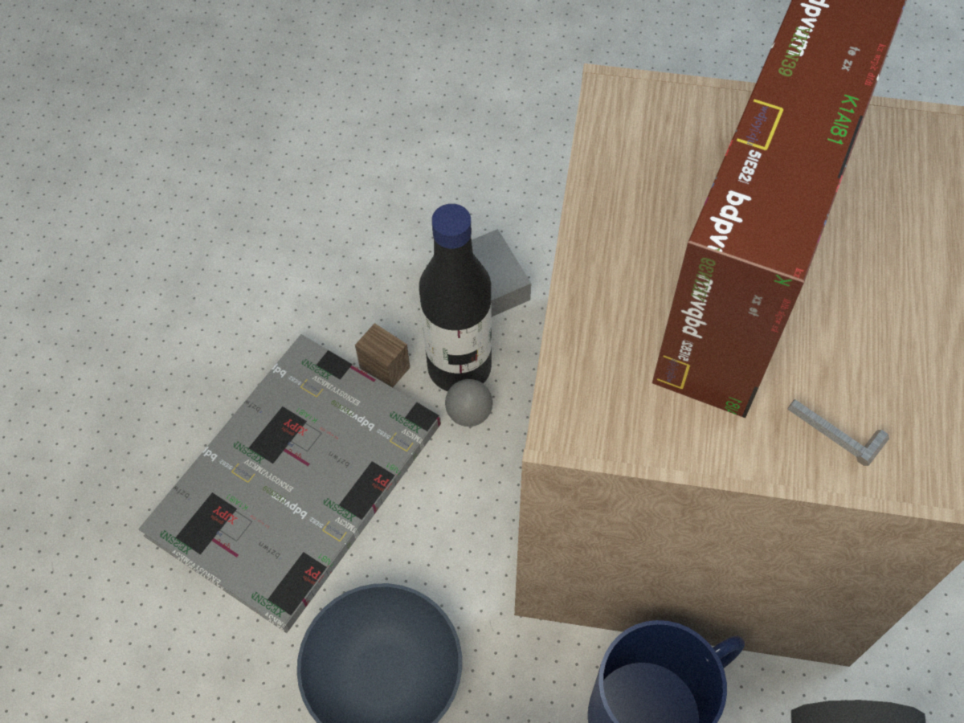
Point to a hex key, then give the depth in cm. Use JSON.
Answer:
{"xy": [841, 437], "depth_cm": 69.1}

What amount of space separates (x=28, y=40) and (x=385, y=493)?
2.245 feet

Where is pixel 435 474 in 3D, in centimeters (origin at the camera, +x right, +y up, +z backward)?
(-4.2, -10.0, -103.4)

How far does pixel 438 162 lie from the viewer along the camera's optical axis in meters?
1.200

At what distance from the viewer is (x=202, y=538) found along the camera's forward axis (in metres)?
0.989

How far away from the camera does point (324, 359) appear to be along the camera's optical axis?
1.071 meters

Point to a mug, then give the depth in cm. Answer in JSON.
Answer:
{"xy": [662, 676], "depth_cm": 94.3}

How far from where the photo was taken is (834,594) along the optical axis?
80.7 centimetres

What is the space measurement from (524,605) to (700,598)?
0.505ft

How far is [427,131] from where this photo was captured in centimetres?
122.0

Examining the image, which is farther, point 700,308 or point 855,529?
point 855,529

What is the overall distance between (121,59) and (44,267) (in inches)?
10.77

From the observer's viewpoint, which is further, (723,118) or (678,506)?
(723,118)

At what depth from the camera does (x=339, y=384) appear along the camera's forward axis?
3.472ft

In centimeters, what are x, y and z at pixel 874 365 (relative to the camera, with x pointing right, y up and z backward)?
(24.3, -0.2, -72.3)

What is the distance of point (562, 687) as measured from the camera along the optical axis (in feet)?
3.096

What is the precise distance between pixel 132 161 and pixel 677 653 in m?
0.736

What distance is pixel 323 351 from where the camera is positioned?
42.31 inches
